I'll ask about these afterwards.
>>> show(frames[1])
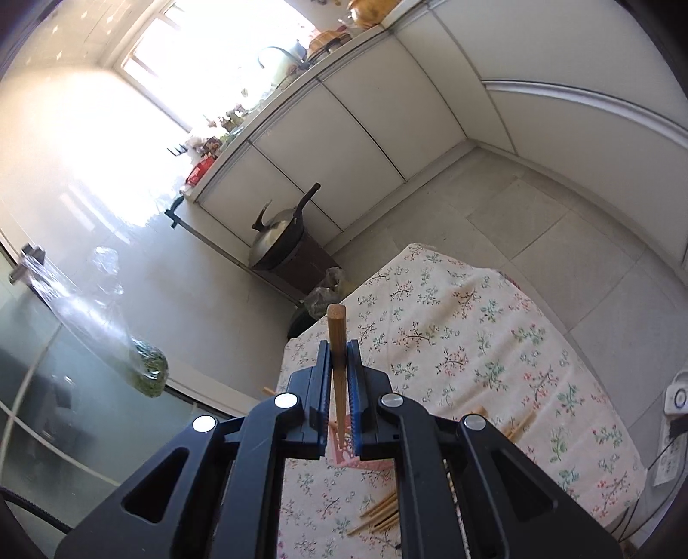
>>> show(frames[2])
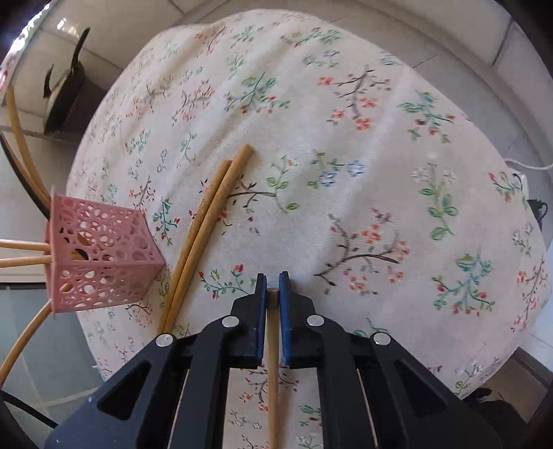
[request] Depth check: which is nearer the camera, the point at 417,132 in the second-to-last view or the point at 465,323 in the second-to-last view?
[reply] It looks like the point at 465,323 in the second-to-last view is nearer.
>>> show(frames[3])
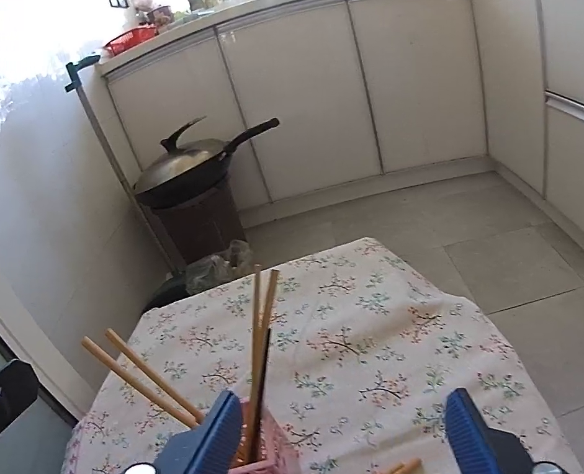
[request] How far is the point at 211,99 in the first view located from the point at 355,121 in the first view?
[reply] Close to 110.1 cm.
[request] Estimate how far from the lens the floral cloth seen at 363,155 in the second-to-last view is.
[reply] The floral cloth seen at 363,155 in the second-to-last view sits about 11.3 cm away.
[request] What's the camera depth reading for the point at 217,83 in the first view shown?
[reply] Roughly 122.5 cm from the viewpoint.
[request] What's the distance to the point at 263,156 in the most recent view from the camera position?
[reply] Roughly 128.6 cm.
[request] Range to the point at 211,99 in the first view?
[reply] 129.0 cm, roughly.
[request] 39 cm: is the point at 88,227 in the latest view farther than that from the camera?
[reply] Yep
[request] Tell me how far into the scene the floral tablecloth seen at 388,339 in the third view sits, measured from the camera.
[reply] The camera is 45.6 cm from the floral tablecloth seen at 388,339 in the third view.
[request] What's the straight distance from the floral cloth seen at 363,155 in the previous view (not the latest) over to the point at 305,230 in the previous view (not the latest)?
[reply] Straight line: 5.7 cm.
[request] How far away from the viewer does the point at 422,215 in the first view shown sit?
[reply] About 111.7 cm.
